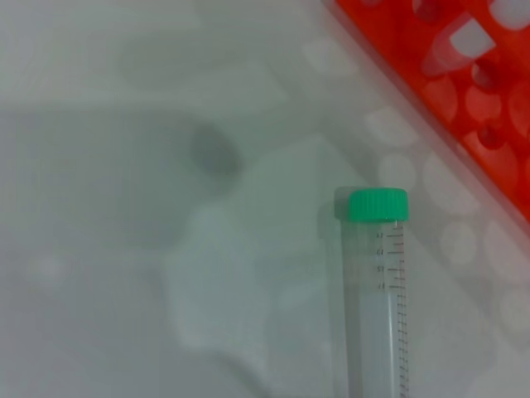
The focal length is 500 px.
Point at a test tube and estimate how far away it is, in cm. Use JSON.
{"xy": [374, 269], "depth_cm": 18.4}
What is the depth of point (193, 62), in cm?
18.3
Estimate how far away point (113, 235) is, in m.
0.167
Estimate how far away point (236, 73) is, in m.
0.186
